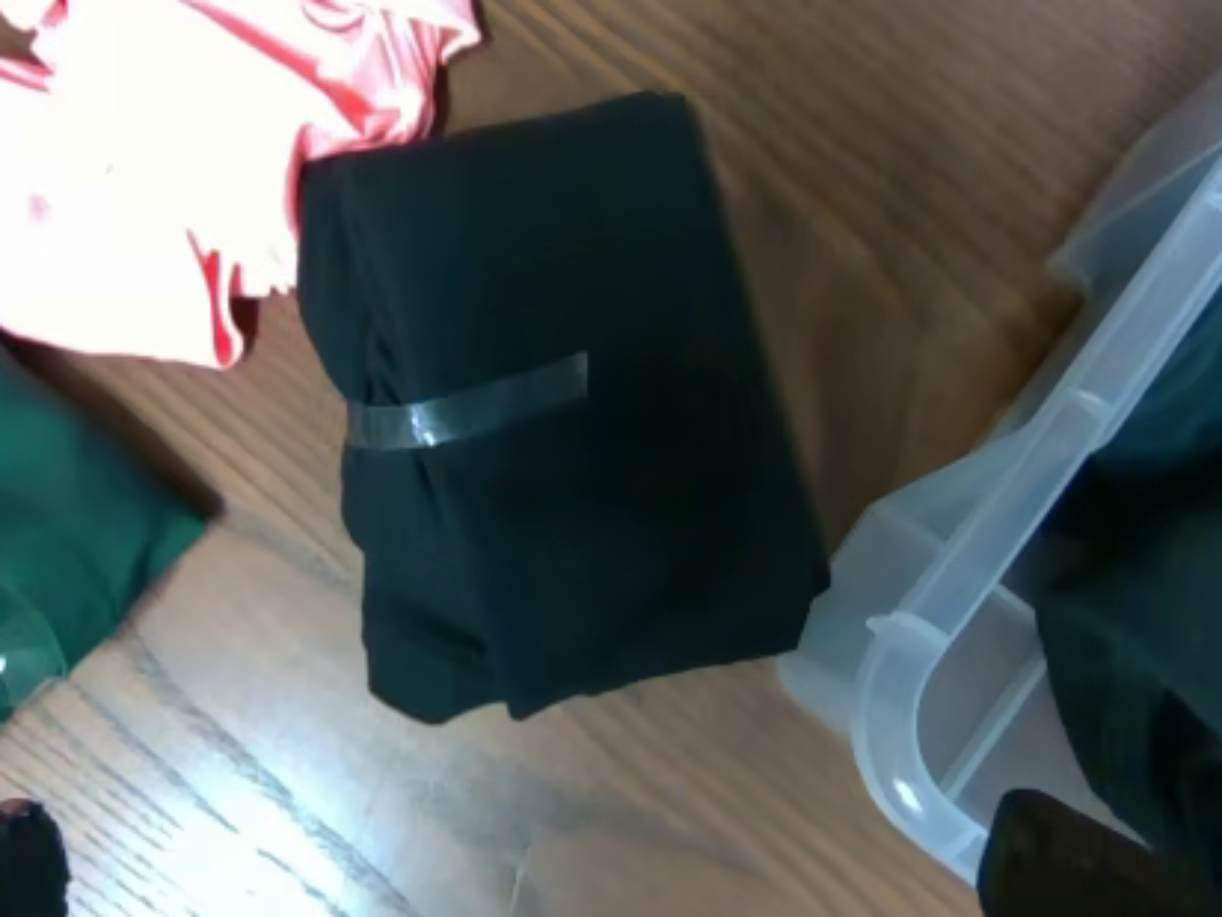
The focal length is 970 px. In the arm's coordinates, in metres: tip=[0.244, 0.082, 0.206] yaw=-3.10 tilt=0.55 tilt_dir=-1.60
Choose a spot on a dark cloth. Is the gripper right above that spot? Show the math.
Dark cloth: at (591, 538)
Where the gripper would land: (471, 685)
Offset right in the image ≈ 0.033 m
Offset up in the image ≈ 0.042 m
Image right, in the arm's axes = (cos(yaw), sin(yaw)) = (cos(-3.10), sin(-3.10)) = (-0.999, -0.042)
Image up, in the arm's axes = (-sin(yaw), cos(yaw)) = (0.042, -0.999)
Move = offset right × image right + offset up × image up = 0.033 × (-0.999, -0.042) + 0.042 × (0.042, -0.999) = (-0.031, -0.043) m
Goal = tip + move = (0.244, 0.082) + (-0.031, -0.043) = (0.213, 0.039) m
Length of the move = √((-0.031)² + (-0.043)²) = 0.053 m
Lined up (within 0.02 m)? 0.053 ≥ 0.02, so no
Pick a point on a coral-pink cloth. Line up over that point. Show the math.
Coral-pink cloth: at (111, 158)
Where the gripper would land: (471, 685)
Offset right in the image ≈ -0.112 m
Offset up in the image ≈ 0.158 m
Image right, in the arm's axes = (cos(yaw), sin(yaw)) = (cos(-3.10), sin(-3.10)) = (-0.999, -0.042)
Image up, in the arm's axes = (-sin(yaw), cos(yaw)) = (0.042, -0.999)
Move = offset right × image right + offset up × image up = -0.112 × (-0.999, -0.042) + 0.158 × (0.042, -0.999) = (0.119, -0.153) m
Goal = tip + move = (0.244, 0.082) + (0.119, -0.153) = (0.363, -0.071) m
Length of the move = √(0.119² + (-0.153)²) = 0.194 m
Already lined up (within 0.02 m)? 0.194 ≥ 0.02, so no
